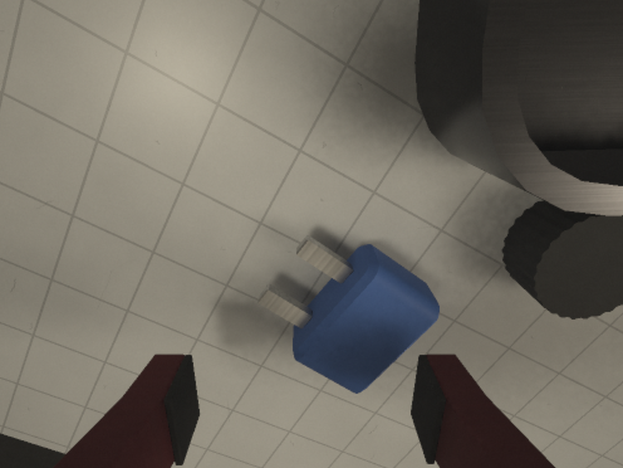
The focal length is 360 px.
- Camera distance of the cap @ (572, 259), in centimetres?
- 10.8 centimetres
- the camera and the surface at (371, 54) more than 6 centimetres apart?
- yep
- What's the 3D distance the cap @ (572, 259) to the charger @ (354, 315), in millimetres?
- 67 millimetres
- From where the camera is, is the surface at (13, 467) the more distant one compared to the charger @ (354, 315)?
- yep
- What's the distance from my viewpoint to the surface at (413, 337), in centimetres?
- 11.4 centimetres
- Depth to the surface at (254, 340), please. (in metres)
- 0.141 metres
